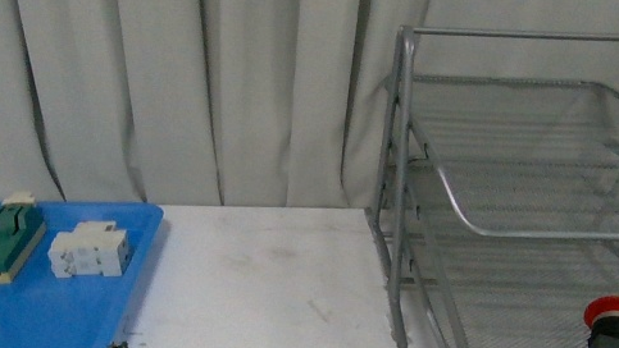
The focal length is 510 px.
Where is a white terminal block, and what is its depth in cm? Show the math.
Location: (94, 248)
Opposite edges: (49, 250), (128, 248)
Apparent span = √((128 - 49)² + (250 - 248)²) = 79 px
Real span ≈ 8.2 cm
Distance from the camera = focal length · real span / apparent span = 510 · 8.2 / 79 = 52.9 cm
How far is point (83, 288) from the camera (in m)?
0.553
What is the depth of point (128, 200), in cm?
71.8
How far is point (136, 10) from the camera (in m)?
0.564
